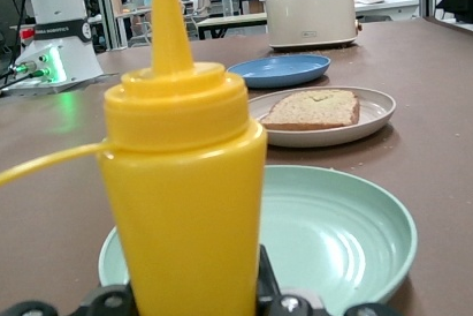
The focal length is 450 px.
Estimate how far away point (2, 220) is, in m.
0.397
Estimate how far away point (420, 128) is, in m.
0.508
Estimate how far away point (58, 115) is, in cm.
76.1
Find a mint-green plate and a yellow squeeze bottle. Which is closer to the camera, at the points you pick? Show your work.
Mint-green plate: at (337, 237), depth ≈ 30.5 cm
Yellow squeeze bottle: at (182, 168), depth ≈ 9.3 cm
Compare the depths: 9.3 < 30.5
Closer: yellow squeeze bottle
